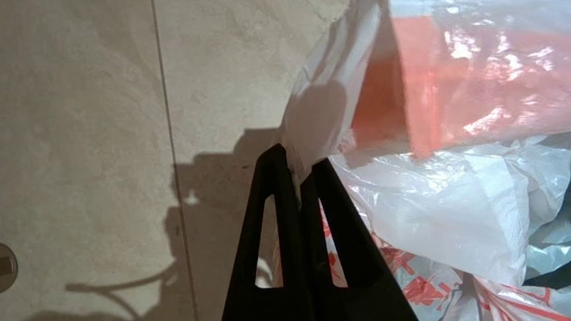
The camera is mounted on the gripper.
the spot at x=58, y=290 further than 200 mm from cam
yes
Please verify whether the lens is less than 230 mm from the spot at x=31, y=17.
no
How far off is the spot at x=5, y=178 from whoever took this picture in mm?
453 mm
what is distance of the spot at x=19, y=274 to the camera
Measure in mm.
448 mm
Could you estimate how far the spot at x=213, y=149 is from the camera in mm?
464 mm
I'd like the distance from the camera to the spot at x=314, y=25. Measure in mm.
475 mm
